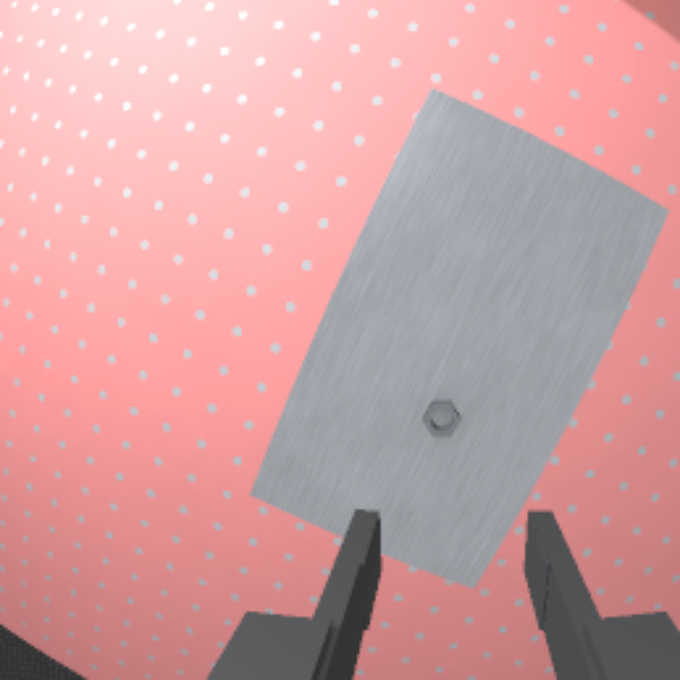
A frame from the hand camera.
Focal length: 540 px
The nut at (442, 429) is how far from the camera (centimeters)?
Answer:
41.2cm
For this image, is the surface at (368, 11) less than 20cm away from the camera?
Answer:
no
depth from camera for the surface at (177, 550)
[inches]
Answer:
18.8in
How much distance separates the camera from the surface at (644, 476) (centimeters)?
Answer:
40.0cm
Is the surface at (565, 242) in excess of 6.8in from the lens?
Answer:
yes
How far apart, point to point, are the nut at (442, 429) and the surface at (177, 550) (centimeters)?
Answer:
27.8cm
